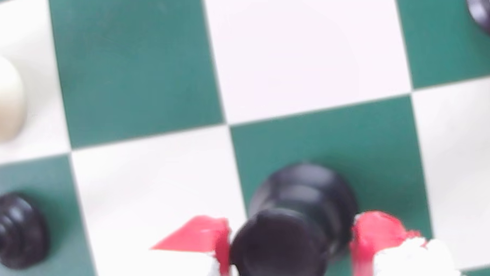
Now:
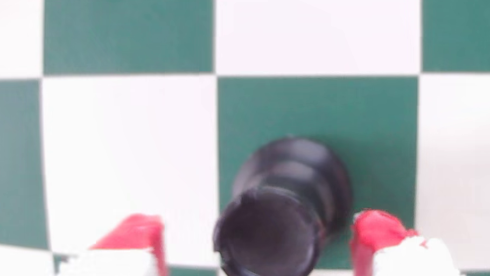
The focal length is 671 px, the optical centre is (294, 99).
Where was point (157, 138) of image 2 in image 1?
out of view
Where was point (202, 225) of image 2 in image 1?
out of view
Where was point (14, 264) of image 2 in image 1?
out of view
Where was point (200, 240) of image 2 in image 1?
out of view
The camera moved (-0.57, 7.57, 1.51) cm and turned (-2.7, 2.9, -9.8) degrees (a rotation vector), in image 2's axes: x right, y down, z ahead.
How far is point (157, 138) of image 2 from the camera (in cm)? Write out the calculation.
Match in image 1: out of view, so can't triangulate
Depth by eye ≈ 12.6 cm
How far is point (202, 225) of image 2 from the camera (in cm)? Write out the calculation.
Match in image 1: out of view, so can't triangulate
Depth by eye ≈ 12.6 cm
